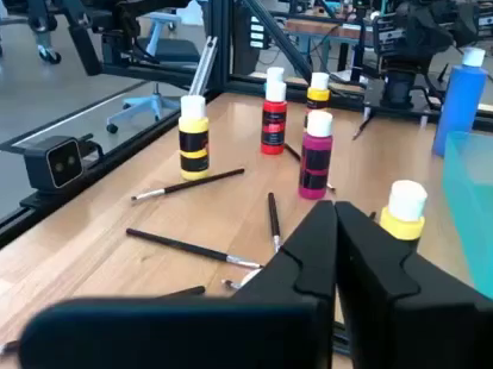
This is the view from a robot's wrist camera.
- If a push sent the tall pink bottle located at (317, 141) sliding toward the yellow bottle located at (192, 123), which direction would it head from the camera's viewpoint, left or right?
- Left.
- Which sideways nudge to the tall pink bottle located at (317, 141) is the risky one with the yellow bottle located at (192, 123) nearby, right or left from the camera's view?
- Left.
